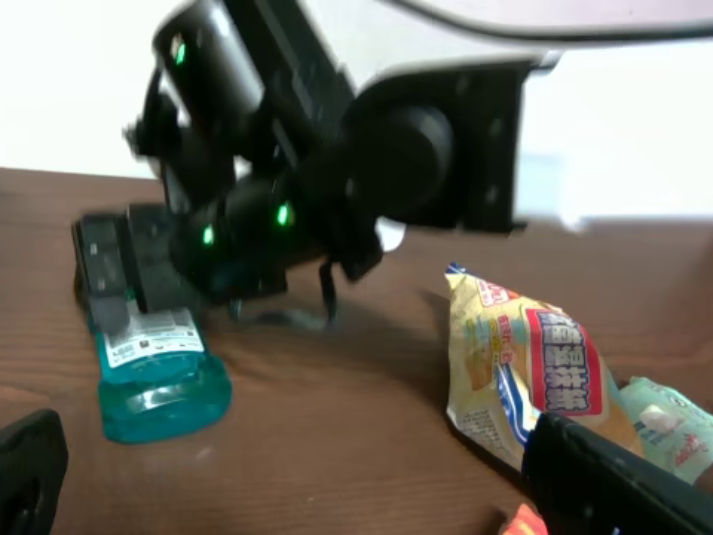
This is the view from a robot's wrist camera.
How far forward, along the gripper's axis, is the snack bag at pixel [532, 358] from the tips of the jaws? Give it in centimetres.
19.8 centimetres

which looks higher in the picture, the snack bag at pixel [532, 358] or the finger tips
The snack bag at pixel [532, 358]

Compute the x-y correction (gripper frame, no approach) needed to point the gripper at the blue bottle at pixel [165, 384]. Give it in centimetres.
Left by 7.2 centimetres; down by 10.6 centimetres

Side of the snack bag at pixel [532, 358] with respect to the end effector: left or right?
Right

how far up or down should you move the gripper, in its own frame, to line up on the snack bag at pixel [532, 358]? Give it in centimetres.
Down by 12.8 centimetres

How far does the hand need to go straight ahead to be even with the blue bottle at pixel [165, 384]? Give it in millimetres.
144 millimetres

